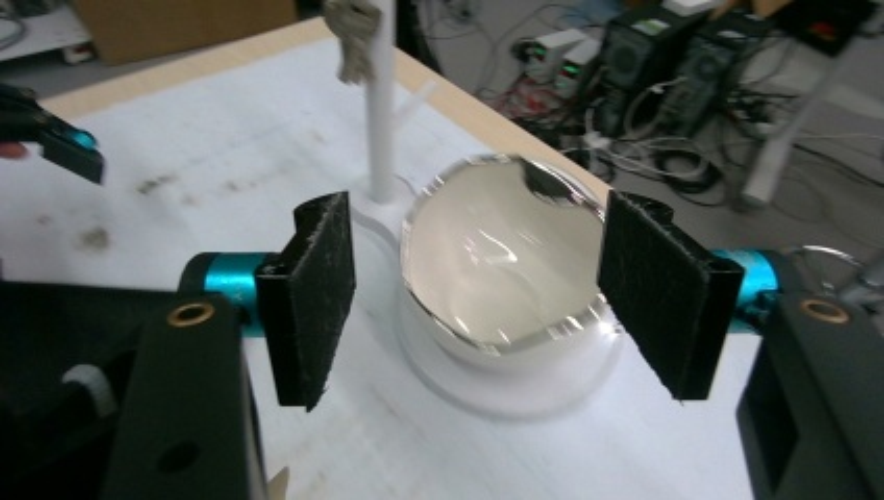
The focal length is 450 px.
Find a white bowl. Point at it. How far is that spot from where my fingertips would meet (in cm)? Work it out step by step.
Where the fingertips would meet: at (477, 284), depth: about 11.2 cm
White bowl: at (501, 228), depth: about 32.4 cm
Ahead = object depth - fingertip depth = 32.4 - 11.2 = 21.2 cm
Right of the fingertips: about 3.5 cm
Down from the fingertips: about -2.5 cm
Distance = sqrt(ahead^2 + right^2 + down^2) = sqrt(21.2^2 + 3.5^2 + (-2.5)^2) = 21.6 cm
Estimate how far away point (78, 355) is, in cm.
28.1
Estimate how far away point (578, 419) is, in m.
0.296
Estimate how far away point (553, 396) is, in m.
0.290
